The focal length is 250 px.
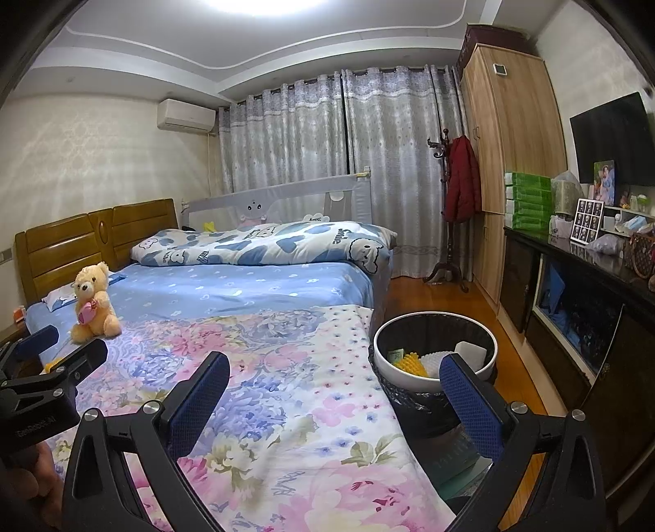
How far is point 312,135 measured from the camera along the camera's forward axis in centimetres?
229.3

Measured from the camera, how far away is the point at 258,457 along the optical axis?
0.220 m

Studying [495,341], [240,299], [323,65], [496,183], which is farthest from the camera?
[323,65]

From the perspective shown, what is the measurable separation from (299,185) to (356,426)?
1.816 metres

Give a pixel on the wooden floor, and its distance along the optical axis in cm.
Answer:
(434, 295), 204.7 cm

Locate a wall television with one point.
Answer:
(614, 139)

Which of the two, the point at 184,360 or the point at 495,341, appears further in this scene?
the point at 184,360

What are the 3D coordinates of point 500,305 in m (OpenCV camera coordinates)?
(1.147, 0.169, 1.450)

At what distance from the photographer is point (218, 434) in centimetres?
25.0

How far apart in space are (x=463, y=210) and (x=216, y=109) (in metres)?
3.086

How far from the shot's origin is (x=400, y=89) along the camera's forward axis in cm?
188.5

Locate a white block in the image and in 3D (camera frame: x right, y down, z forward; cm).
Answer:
[471, 350], at (21.3, 10.7, 33.7)

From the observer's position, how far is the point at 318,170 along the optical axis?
2.392 m

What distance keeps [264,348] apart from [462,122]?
8.271 feet

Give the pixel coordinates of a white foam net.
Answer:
(435,360)

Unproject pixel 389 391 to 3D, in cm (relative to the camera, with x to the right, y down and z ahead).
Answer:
(7.6, 14.7, 31.0)

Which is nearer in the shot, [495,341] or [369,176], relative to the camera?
[495,341]

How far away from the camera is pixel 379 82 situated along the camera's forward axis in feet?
6.270

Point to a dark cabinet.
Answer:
[573, 303]

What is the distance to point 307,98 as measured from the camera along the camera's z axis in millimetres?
2176

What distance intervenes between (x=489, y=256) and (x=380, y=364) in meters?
1.776

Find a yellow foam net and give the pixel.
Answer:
(410, 363)

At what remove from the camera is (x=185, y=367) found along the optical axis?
1.266ft
